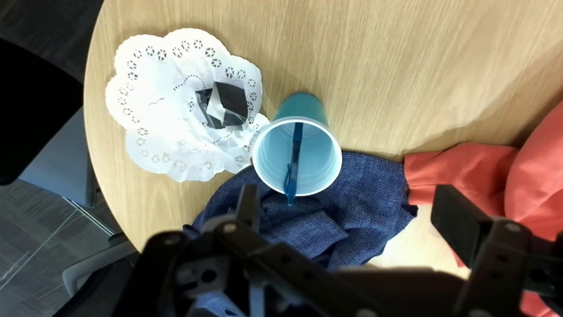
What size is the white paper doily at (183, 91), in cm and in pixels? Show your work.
Physical size: about 19.9 cm
Edges: (175, 30), (197, 180)
Size in pixels = sqrt((197 - 175)^2 + (180 - 30)^2) = 152 px
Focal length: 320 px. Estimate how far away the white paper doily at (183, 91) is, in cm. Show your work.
Distance from the camera = focal length * physical size / size in pixels = 320 * 19.9 / 152 = 41.9 cm
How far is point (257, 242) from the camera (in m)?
0.105
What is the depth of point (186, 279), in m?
0.105
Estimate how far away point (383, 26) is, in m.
0.387
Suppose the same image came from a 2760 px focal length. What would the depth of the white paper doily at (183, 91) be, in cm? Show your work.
Distance from the camera = focal length * physical size / size in pixels = 2760 * 19.9 / 152 = 361.3 cm
